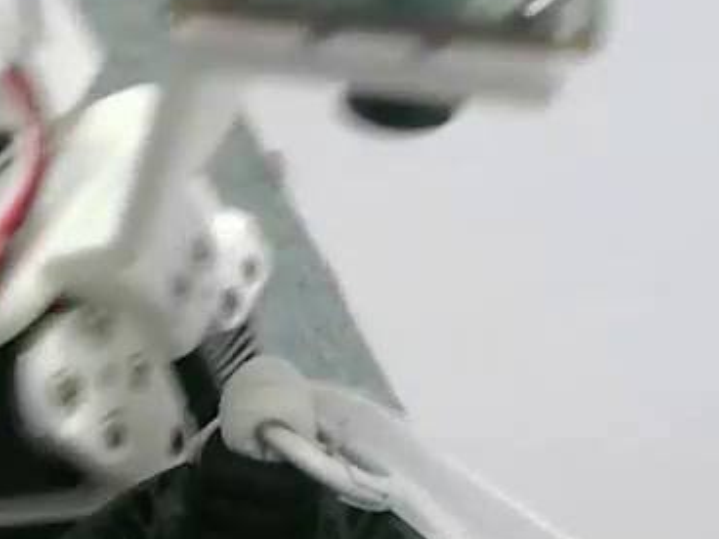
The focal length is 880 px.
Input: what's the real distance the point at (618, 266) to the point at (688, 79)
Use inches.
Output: About 4.3 in apart.
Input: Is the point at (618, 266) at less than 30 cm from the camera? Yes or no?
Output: no
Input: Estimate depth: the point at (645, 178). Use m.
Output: Approximately 0.510 m.
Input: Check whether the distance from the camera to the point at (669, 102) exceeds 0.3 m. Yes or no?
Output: yes
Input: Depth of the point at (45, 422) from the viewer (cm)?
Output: 11.7 cm from the camera.
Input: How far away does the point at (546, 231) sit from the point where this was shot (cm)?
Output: Around 53.5 cm.
